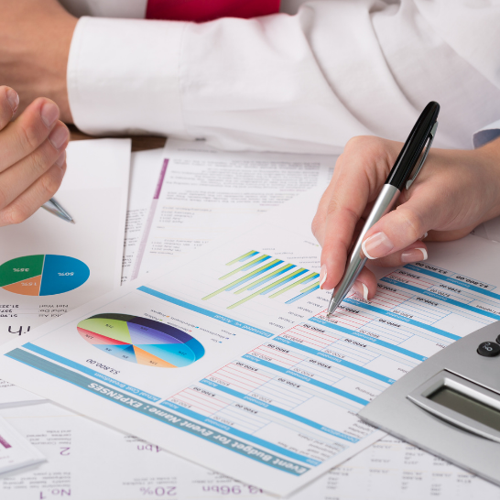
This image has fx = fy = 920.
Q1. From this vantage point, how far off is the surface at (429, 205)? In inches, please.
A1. 20.9 inches.

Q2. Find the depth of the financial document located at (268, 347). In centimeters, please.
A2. 48.7 centimeters.

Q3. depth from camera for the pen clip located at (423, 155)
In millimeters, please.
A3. 550 millimeters.

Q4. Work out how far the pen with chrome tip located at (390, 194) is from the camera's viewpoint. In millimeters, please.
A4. 529 millimeters.

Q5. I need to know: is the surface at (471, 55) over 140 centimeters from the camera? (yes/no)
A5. No.

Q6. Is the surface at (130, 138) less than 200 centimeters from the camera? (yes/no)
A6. Yes.

